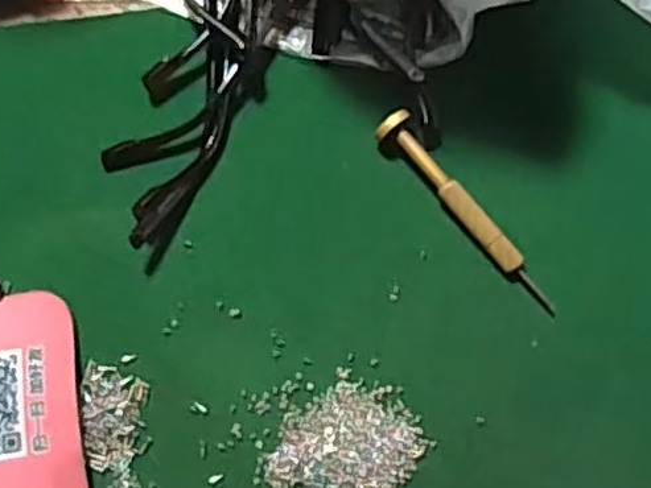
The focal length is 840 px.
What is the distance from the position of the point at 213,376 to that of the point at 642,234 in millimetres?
171

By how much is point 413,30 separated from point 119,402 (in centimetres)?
18.7

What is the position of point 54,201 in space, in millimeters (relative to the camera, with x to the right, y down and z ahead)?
(-105, -17, 326)

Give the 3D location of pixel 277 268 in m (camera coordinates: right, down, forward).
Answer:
(-0.018, 0.009, 0.321)

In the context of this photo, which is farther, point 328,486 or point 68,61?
point 68,61

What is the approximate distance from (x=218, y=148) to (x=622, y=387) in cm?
17.8

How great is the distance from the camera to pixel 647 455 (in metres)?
0.30

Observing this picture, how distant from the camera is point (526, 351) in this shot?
0.31 meters

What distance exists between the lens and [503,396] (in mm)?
309

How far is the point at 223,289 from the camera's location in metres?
0.32

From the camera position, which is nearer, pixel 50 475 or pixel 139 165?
pixel 50 475

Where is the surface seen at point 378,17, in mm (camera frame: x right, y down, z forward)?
(22, -93, 344)

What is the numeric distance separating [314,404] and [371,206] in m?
0.08

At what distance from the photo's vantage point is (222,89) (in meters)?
0.33

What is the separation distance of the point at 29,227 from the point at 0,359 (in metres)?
0.05

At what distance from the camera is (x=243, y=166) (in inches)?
13.03

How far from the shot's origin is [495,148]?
332 mm

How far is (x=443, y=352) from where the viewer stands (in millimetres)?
314

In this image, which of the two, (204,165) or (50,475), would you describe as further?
(204,165)

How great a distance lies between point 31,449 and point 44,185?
0.10 m

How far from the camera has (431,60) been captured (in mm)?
336
